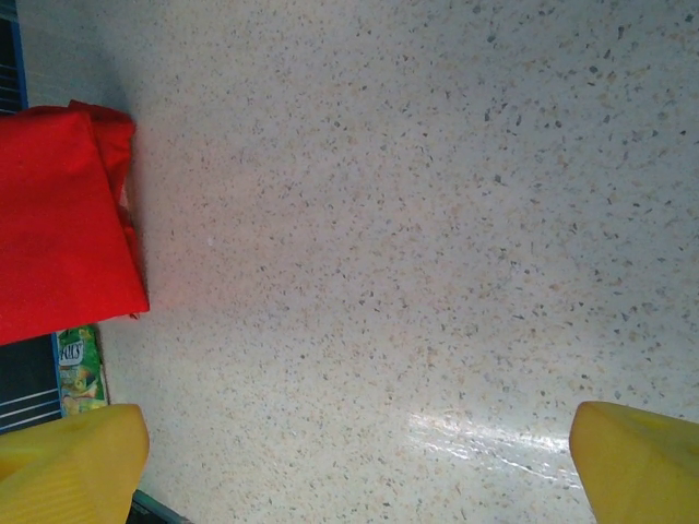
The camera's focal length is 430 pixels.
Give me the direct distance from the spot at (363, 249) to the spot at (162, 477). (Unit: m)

The distance is about 0.388 m.

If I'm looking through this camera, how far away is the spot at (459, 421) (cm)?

It's about 23.4 cm away.

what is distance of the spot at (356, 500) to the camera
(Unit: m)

0.287 m or so.

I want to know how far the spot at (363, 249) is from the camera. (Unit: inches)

10.4 in from the camera.

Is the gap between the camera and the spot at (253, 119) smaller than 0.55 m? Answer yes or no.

Yes

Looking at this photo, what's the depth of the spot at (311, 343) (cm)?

Around 30.1 cm.

